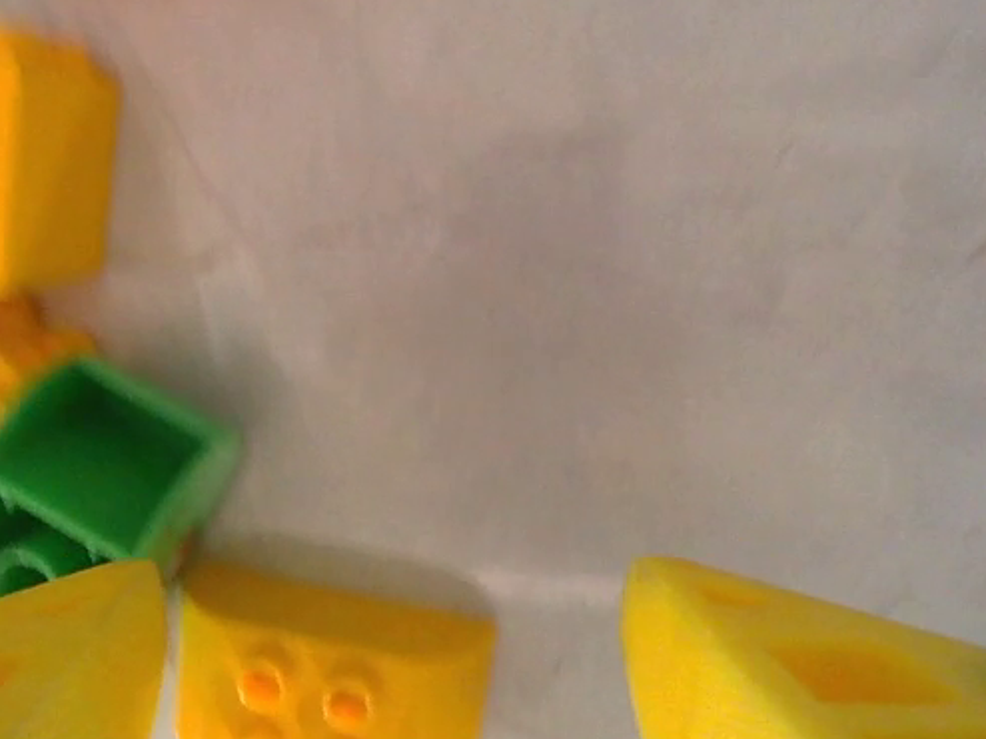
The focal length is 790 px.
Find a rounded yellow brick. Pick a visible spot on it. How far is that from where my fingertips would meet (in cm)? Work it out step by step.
Where the fingertips would meet: at (390, 600), depth ≈ 9.3 cm
Rounded yellow brick: at (330, 672), depth ≈ 13.9 cm
Forward = object depth - fingertip depth = 13.9 - 9.3 = 4.6 cm
Right of the fingertips ≈ -1.0 cm
Down from the fingertips ≈ 3.0 cm
Total distance = √(forward² + right² + down²) = √(4.6² + (-1.0)² + 3.0²) = 5.6 cm
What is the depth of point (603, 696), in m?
0.15
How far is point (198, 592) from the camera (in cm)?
15.1
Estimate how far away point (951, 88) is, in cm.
12.5
